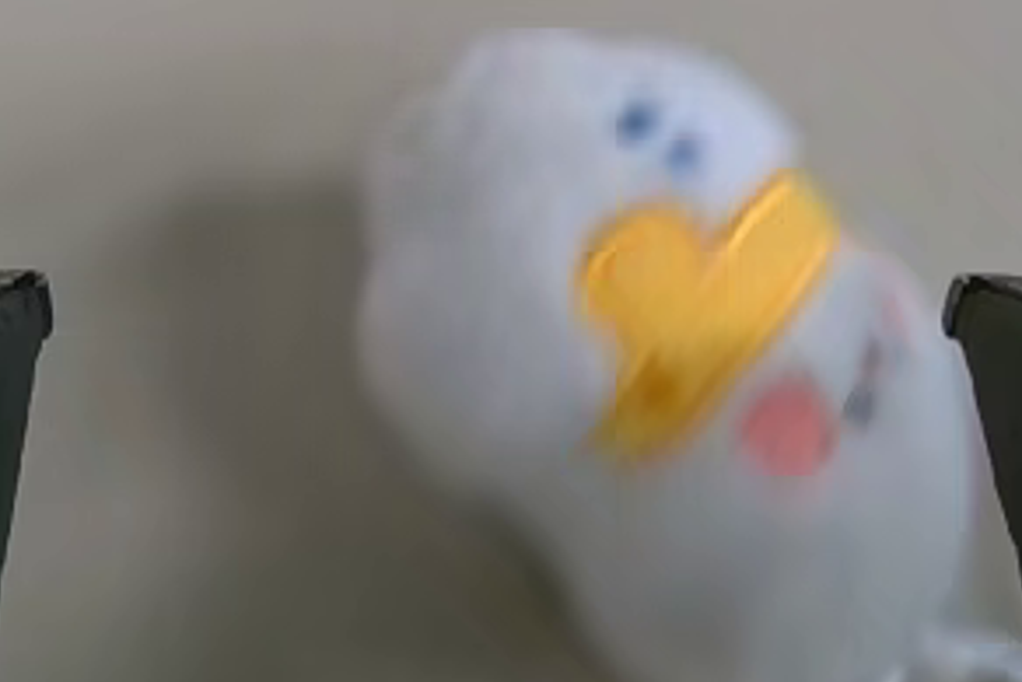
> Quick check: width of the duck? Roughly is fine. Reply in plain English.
The breadth of the duck is about 4 centimeters.
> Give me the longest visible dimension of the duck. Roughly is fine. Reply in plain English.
The length of the duck is about 7 centimeters.
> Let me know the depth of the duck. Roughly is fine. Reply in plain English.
From the lens, the duck is about 12 centimeters away.
